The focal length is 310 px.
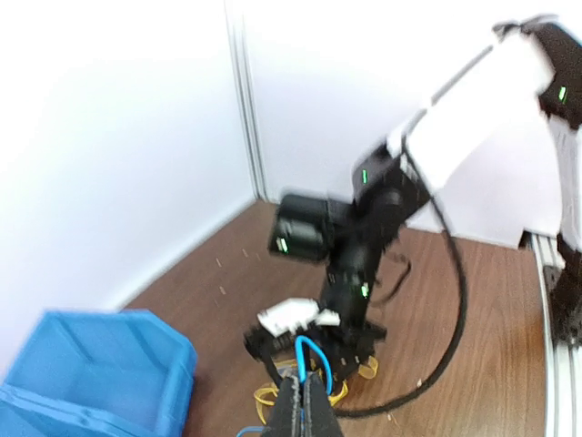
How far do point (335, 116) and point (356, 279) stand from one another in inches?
18.41

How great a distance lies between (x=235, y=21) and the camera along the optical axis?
2.085ft

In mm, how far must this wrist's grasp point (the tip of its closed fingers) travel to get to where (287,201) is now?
231

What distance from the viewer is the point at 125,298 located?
54.1 centimetres

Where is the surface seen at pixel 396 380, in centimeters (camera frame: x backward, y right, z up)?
(-34.9, 12.7, -19.6)

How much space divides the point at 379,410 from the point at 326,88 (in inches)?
24.65

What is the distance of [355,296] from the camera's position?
0.314 metres

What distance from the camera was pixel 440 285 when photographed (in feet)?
1.580

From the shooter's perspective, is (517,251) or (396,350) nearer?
(396,350)

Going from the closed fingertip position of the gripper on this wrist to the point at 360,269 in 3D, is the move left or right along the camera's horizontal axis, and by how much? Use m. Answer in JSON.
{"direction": "right", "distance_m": 0.064}

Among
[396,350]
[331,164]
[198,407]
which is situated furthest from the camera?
[331,164]

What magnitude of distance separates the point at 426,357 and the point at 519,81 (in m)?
0.351

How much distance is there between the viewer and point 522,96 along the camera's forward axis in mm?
210

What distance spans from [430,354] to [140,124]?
0.634 m

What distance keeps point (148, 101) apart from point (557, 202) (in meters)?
0.875

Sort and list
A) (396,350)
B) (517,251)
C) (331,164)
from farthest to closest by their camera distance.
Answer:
(331,164) → (517,251) → (396,350)

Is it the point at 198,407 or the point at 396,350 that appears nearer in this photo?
the point at 198,407

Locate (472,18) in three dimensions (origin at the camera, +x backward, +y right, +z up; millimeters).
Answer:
(-413, 322, 386)

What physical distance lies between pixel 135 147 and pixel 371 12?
54.0cm

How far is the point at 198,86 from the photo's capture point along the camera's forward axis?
24.50 inches

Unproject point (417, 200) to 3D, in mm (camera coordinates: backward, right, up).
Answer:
(-268, 110, 25)

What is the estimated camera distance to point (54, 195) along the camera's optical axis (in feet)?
1.295

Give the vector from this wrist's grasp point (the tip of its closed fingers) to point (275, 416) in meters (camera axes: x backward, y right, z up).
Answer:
(0.027, -0.007, 0.006)

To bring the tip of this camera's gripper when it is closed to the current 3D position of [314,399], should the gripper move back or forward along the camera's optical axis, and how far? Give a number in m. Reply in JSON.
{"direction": "back", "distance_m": 0.019}

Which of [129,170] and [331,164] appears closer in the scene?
[129,170]

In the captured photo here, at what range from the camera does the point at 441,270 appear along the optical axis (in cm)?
51.3

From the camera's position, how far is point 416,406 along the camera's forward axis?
0.311 metres
